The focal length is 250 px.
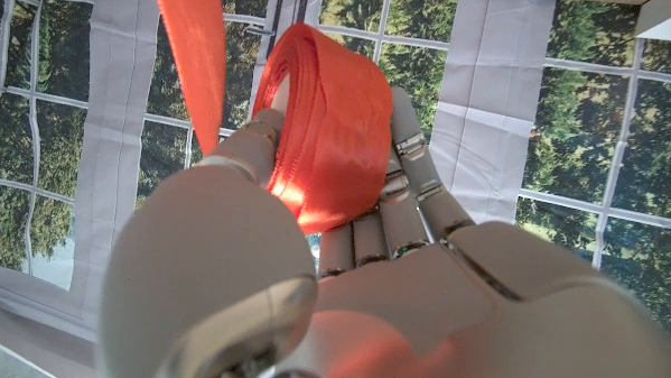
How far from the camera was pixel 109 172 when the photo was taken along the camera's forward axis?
1.765 feet

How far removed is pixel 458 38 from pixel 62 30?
2.637 feet

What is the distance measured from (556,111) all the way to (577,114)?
0.03 m

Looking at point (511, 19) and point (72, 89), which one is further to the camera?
point (72, 89)

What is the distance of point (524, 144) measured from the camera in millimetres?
411

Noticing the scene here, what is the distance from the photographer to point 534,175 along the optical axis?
1.335 feet

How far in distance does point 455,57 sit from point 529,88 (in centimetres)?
12.6

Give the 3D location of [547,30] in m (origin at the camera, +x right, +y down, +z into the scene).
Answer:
(0.342, -0.234, 0.414)

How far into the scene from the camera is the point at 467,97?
1.393ft

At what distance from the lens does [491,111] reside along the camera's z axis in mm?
419

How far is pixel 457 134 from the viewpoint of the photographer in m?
0.42

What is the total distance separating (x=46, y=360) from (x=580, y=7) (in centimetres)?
126.7

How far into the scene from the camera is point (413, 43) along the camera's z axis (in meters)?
0.44

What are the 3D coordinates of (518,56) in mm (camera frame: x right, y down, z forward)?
(299, -198, 418)

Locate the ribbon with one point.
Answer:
(329, 123)

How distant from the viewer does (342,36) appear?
45.1 centimetres
